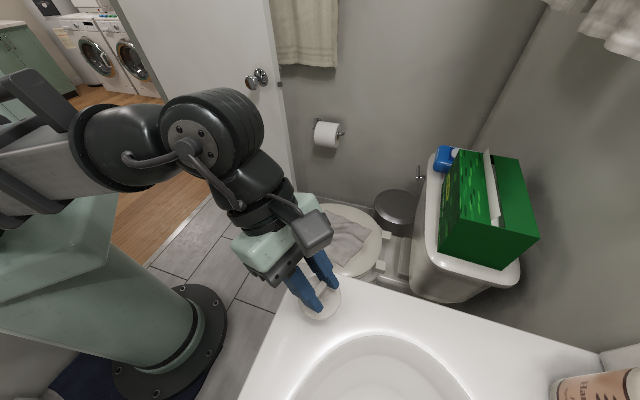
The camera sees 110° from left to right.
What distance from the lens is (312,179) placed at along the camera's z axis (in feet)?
4.68

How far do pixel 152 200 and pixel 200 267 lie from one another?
0.80 metres

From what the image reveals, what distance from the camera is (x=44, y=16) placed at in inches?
109.38

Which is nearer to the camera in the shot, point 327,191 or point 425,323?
point 425,323

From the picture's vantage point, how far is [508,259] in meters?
0.44

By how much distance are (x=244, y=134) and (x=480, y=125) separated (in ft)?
3.36

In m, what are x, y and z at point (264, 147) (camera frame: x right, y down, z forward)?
(-0.267, -0.252, 1.094)

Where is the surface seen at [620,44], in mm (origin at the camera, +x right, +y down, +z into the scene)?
(306, -158, 232)

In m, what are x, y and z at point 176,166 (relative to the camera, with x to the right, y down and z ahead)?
(-0.125, -0.029, 0.198)

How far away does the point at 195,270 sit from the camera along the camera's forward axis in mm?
1325

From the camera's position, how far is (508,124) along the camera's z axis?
0.70 metres

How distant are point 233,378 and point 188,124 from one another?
1187 mm

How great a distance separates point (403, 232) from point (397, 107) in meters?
0.56

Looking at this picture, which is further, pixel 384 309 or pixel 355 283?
pixel 355 283

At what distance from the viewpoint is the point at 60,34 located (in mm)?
2931

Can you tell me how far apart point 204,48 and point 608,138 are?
113.5cm

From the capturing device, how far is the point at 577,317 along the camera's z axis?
0.34 meters

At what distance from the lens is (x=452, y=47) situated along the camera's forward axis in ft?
2.49

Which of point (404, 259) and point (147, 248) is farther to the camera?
point (147, 248)

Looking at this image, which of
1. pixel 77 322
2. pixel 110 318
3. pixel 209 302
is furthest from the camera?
pixel 209 302

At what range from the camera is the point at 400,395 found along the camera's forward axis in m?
0.33

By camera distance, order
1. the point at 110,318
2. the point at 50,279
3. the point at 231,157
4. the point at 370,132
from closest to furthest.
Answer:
the point at 231,157
the point at 50,279
the point at 110,318
the point at 370,132

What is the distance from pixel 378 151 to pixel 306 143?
0.39 metres
